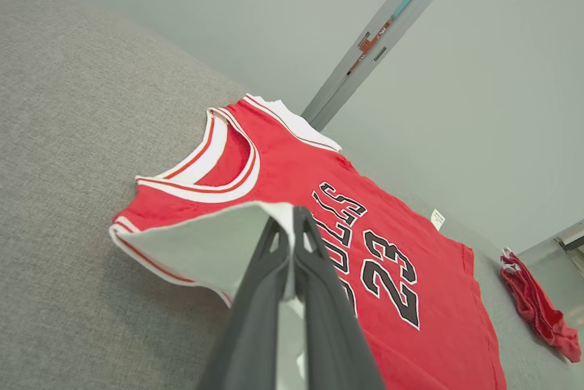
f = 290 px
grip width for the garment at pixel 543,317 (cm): 5.0
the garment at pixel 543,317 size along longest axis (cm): 19.1
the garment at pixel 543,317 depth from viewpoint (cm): 43.9
